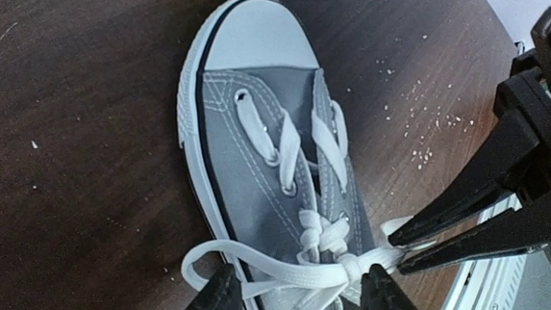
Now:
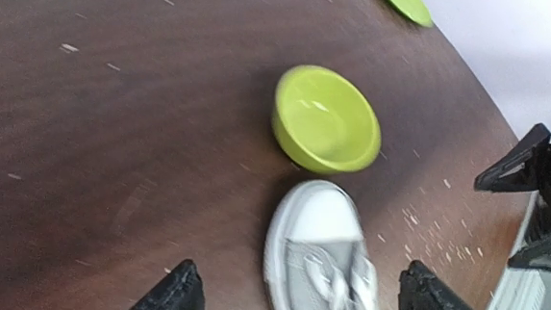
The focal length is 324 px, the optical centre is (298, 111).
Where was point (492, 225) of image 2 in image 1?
[481, 93]
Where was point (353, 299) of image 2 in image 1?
[317, 162]
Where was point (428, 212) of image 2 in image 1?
[407, 64]
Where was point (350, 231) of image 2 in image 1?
[303, 58]
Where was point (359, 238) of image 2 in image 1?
[317, 66]
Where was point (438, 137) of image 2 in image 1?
out of view
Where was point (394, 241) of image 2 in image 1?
[369, 95]
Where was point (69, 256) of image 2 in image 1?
out of view
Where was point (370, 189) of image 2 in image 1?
[329, 27]
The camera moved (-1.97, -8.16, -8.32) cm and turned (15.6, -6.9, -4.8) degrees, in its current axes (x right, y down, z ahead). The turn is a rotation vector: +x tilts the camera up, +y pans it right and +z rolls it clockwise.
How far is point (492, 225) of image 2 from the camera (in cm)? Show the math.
In image 1: (481, 93)
Lens distortion: too large to triangulate
Depth by eye: about 43.4 cm
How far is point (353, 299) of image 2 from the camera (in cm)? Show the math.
In image 1: (317, 162)
Lens distortion: too large to triangulate
Depth by eye: about 21.8 cm
